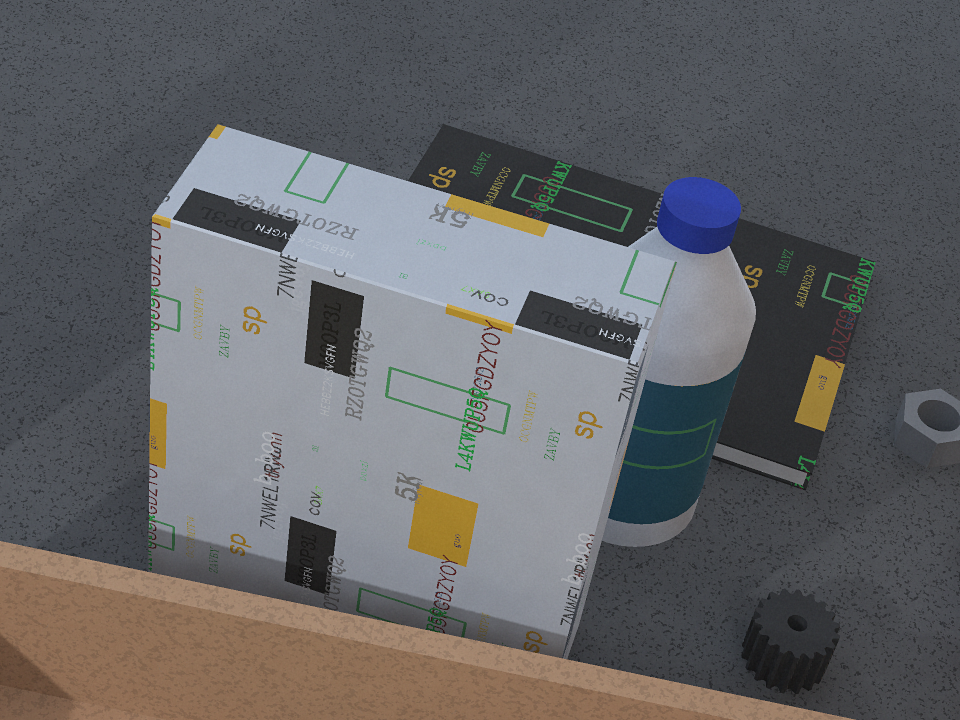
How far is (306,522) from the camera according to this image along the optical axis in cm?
69.4

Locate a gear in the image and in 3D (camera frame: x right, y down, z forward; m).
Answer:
[790, 641], at (0.124, 0.112, 0.750)

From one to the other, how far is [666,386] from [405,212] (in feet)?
0.51

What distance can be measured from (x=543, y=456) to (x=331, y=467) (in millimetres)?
83

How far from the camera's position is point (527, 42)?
3.496ft

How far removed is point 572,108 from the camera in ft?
3.37

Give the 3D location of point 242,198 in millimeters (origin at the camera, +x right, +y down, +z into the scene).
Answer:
(-79, -54, 627)

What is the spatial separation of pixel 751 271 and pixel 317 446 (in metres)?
0.34

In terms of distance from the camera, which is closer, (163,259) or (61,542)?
(163,259)

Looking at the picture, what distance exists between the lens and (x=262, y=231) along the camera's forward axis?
24.26 inches

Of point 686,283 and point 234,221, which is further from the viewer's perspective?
point 686,283

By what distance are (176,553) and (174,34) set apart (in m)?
0.39

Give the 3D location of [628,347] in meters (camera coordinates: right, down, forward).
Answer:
(0.047, -0.004, 0.599)

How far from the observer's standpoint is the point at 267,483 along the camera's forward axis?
686 millimetres

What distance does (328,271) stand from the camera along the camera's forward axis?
0.61 m

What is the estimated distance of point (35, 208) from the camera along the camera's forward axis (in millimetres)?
912

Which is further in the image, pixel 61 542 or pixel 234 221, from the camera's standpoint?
pixel 61 542

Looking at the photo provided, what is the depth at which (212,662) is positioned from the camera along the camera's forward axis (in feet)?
2.24
